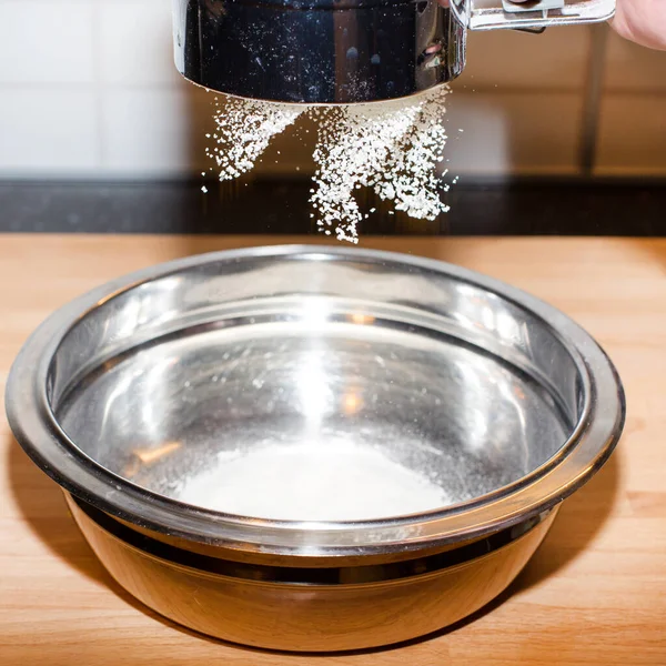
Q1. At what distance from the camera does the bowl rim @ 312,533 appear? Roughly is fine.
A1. 526 mm.

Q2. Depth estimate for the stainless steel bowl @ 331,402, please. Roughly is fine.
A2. 741 mm.

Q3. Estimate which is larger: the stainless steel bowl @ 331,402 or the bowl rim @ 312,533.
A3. The stainless steel bowl.

